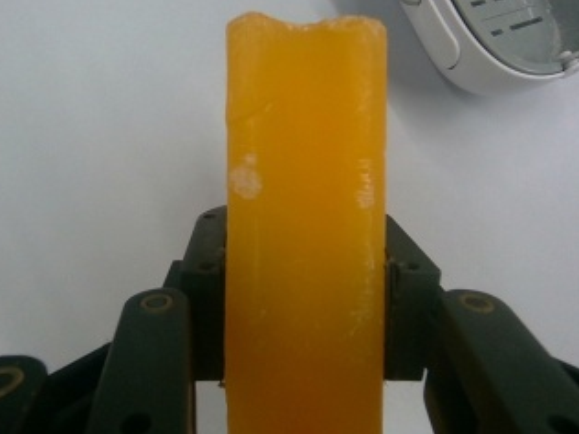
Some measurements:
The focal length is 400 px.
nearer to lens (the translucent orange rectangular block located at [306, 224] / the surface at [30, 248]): The translucent orange rectangular block located at [306, 224].
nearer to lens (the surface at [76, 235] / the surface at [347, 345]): The surface at [347, 345].
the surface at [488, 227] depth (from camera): 22 cm.
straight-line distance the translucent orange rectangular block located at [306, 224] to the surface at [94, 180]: 16 cm.
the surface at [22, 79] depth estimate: 20 cm.
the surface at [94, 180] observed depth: 20 cm.
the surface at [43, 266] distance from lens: 19 cm.
